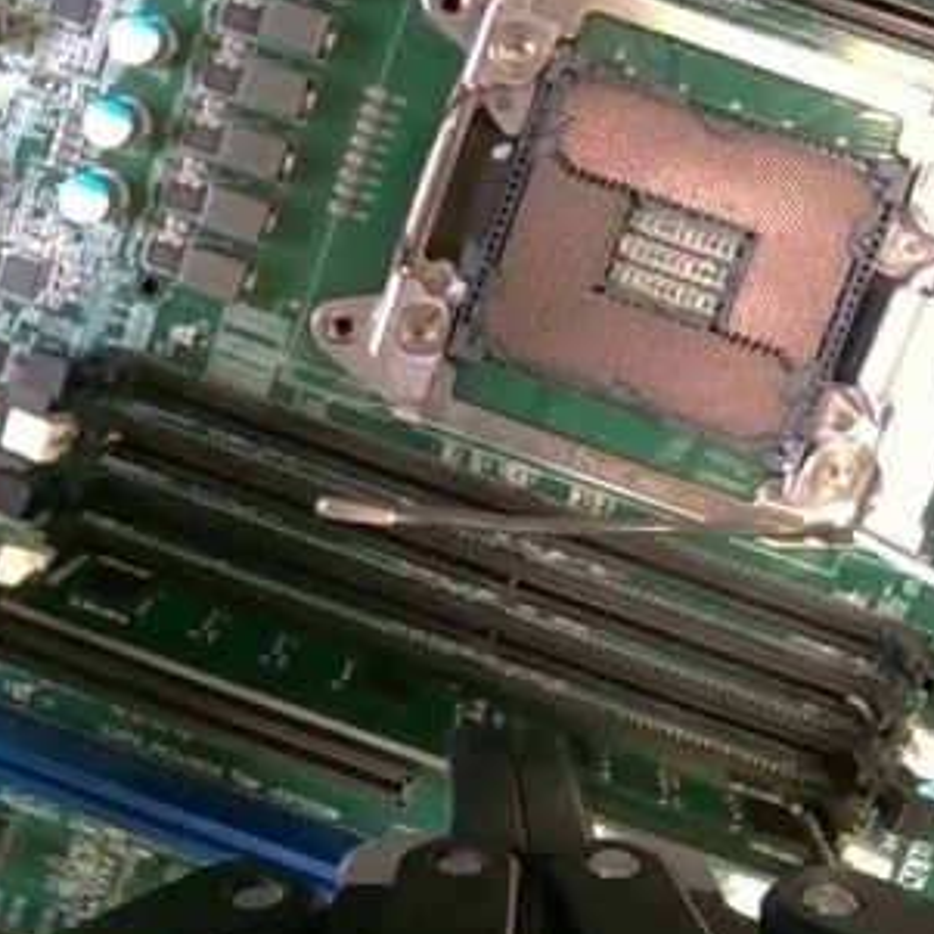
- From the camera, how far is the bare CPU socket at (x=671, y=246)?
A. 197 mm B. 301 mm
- A
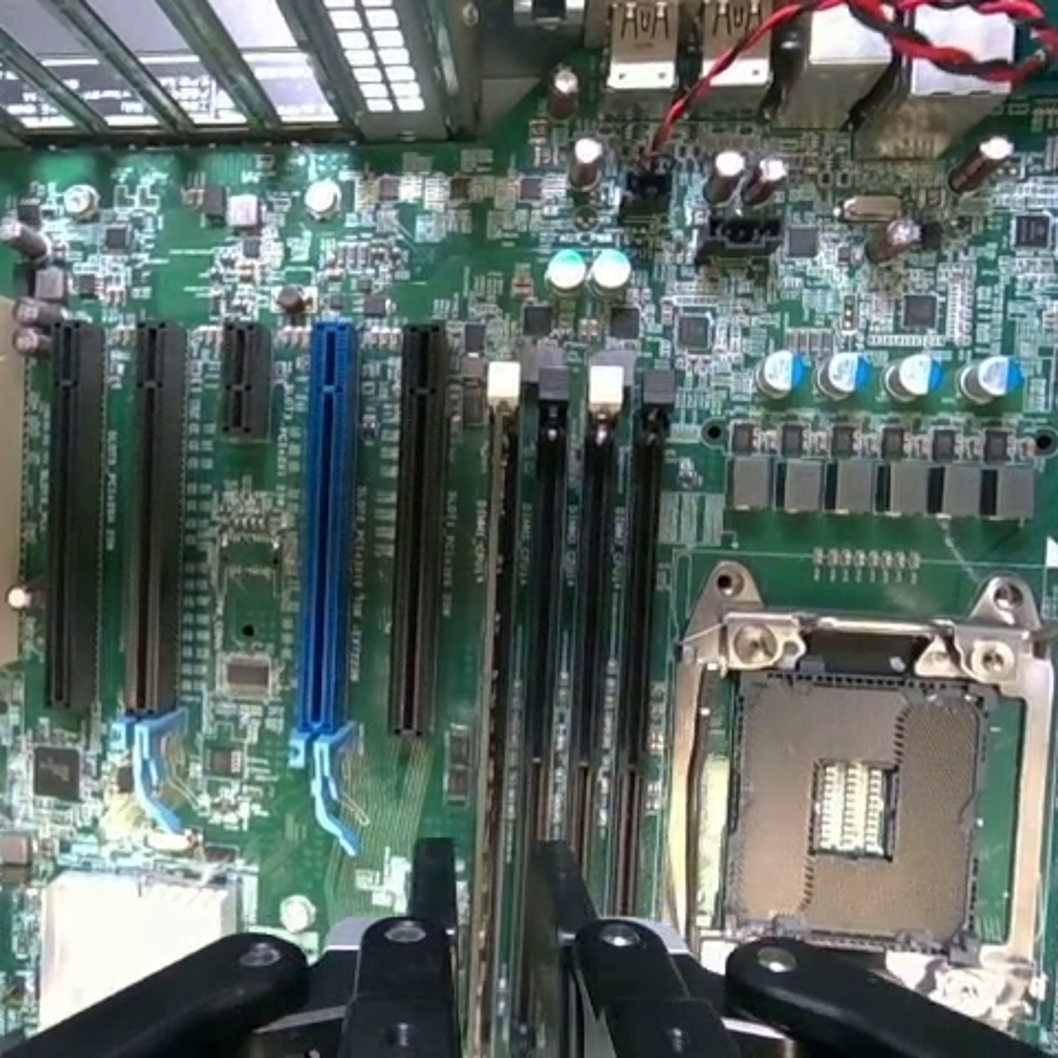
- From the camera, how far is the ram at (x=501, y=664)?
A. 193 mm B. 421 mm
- A
